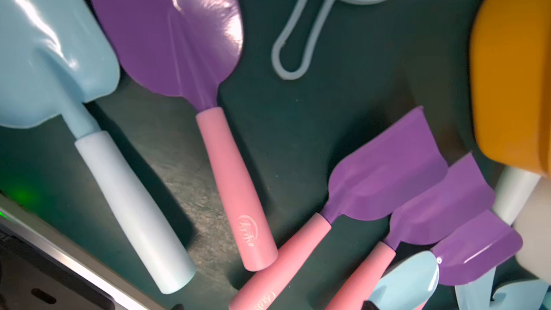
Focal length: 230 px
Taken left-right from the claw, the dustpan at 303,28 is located 2 cm to the right.
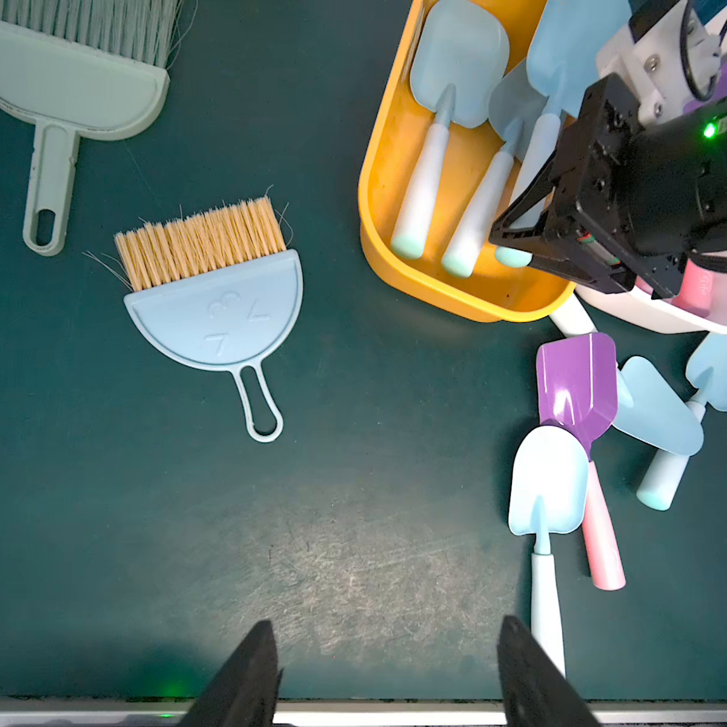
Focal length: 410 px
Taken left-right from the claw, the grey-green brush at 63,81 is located 21 cm to the left.
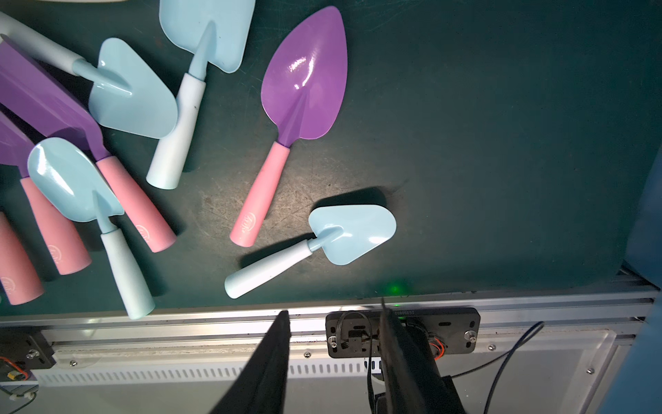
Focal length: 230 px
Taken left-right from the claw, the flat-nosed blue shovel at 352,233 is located 2 cm to the right.
